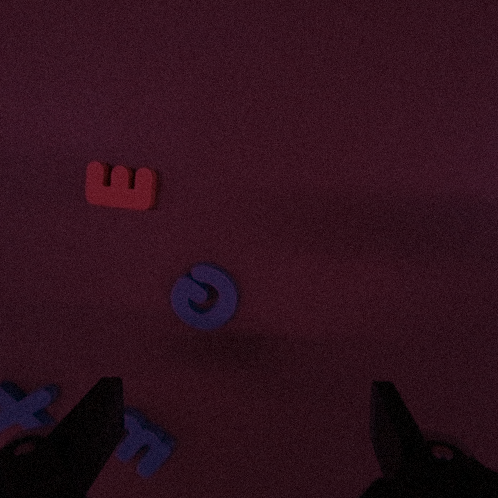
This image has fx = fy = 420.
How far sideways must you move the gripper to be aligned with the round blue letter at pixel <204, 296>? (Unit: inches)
Left: 1 inch.
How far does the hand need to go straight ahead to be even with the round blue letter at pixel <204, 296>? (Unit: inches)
Around 2 inches.
